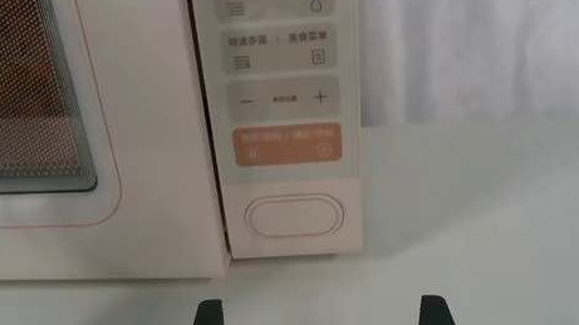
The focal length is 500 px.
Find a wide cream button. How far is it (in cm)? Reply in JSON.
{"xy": [293, 218], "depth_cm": 29.3}
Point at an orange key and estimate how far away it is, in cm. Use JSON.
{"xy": [285, 146], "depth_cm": 27.3}
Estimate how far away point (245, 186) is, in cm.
28.4
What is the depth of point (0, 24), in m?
0.249
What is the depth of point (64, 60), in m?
0.257
